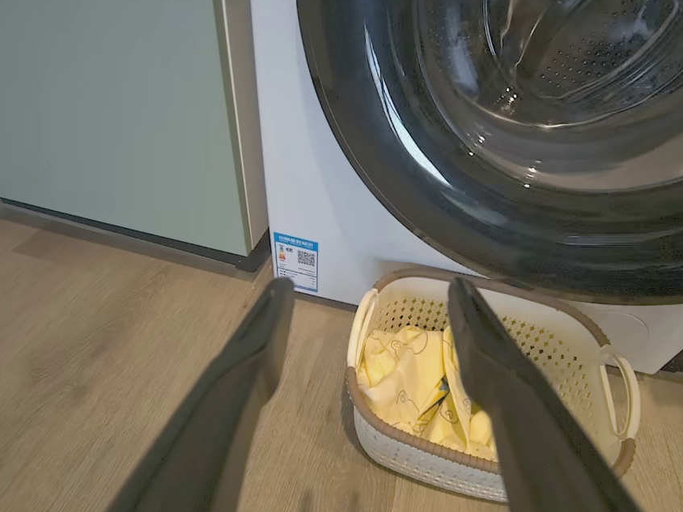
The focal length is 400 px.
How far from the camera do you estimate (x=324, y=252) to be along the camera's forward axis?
569 millimetres

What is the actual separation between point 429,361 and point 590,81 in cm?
33.7

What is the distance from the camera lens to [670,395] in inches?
22.04

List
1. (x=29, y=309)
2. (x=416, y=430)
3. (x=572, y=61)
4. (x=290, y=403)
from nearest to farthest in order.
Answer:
(x=572, y=61) → (x=416, y=430) → (x=290, y=403) → (x=29, y=309)

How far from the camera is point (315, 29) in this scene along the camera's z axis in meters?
0.331

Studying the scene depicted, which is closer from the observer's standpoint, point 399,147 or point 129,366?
point 399,147

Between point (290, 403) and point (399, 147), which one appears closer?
point (399, 147)

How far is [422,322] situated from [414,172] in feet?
0.800

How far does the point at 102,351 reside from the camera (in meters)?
0.617

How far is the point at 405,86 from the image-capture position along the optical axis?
0.358 m

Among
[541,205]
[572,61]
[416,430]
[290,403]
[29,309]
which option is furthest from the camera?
[29,309]

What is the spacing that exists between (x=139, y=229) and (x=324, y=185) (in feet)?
1.161

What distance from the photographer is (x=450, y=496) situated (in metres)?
0.467

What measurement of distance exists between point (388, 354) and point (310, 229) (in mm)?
199

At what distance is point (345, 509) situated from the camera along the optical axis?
0.460m

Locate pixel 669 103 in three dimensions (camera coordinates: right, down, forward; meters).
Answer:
(0.294, -0.136, 0.321)

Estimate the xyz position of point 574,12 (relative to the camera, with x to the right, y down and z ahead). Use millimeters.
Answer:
(192, -201, 299)

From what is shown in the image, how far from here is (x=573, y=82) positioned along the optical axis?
33.4 cm

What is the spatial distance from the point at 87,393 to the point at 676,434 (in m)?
0.814

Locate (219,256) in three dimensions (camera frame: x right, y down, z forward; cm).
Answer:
(-20.2, 0.2, 68.3)

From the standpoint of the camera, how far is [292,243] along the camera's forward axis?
1.881ft
